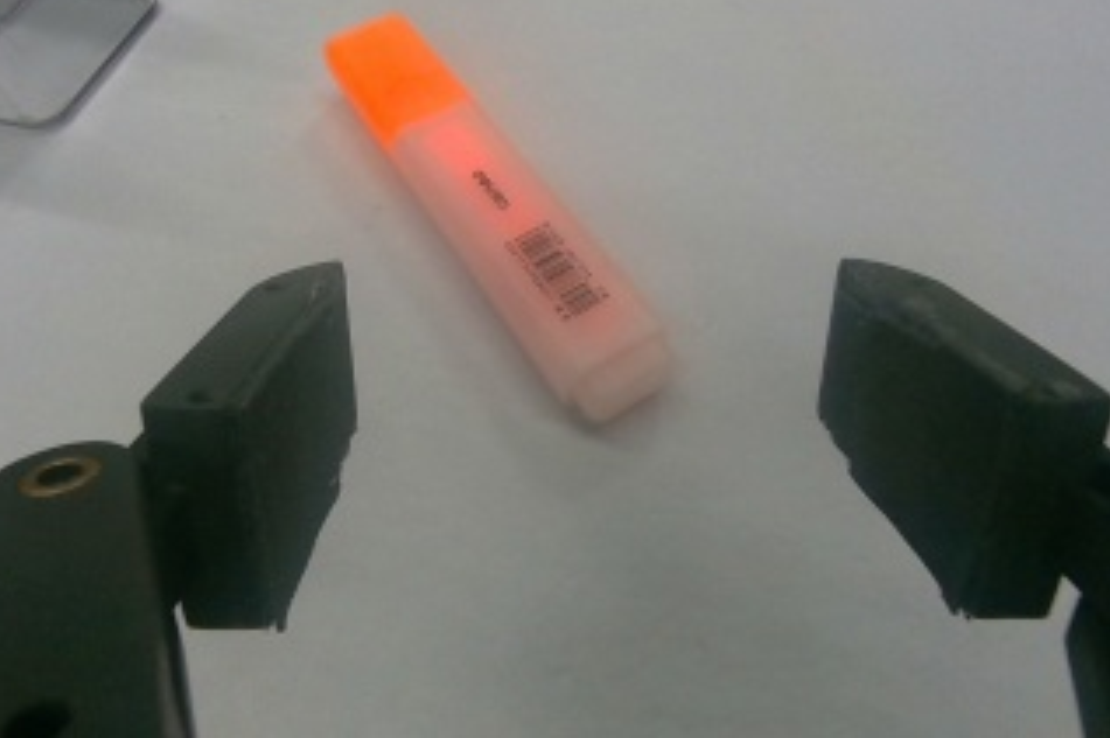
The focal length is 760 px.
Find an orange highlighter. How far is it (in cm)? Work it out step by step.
Location: (495, 215)
Endpoints: (453, 247), (540, 182)
Size in the image = sqrt((540 - 453)**2 + (247 - 182)**2) = 109 px
Physical size ~ 2.3 cm
Distance from the camera = focal length * physical size / size in the image = 760 * 2.3 / 109 = 16.0 cm
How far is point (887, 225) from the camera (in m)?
0.175
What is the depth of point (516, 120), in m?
0.197
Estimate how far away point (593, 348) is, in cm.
14.3
